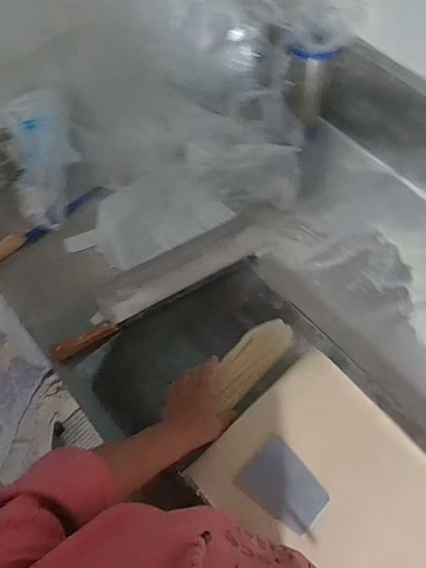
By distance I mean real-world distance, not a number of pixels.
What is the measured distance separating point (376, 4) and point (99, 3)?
1.621ft

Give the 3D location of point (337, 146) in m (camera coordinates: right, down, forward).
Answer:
(0.278, -0.307, 0.861)

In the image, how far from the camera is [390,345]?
0.710 meters

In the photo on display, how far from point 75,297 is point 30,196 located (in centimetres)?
21.4

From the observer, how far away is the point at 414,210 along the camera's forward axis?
2.695ft

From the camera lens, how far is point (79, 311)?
0.738m

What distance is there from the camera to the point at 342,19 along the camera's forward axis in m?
0.700

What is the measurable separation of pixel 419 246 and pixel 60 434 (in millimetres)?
1337

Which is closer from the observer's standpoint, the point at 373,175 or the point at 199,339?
the point at 199,339

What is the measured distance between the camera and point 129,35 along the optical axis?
2.386 feet

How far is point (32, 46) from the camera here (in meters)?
0.703

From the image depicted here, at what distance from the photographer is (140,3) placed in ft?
2.324

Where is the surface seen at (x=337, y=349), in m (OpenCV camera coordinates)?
(0.220, 0.114, 0.678)

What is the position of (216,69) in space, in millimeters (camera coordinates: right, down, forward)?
(7, -427, 768)

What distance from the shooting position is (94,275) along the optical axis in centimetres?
75.6

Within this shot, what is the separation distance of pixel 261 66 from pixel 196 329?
52.8 cm

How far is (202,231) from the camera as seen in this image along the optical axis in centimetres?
77.8

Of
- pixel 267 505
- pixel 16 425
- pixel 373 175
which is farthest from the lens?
pixel 16 425

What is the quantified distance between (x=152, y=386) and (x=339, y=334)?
0.358 meters

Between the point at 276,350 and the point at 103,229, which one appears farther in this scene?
the point at 103,229

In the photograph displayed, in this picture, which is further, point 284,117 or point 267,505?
point 284,117

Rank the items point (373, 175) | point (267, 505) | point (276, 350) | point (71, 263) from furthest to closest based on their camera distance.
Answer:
point (373, 175) > point (71, 263) > point (276, 350) > point (267, 505)

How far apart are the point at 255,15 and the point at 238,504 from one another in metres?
0.825
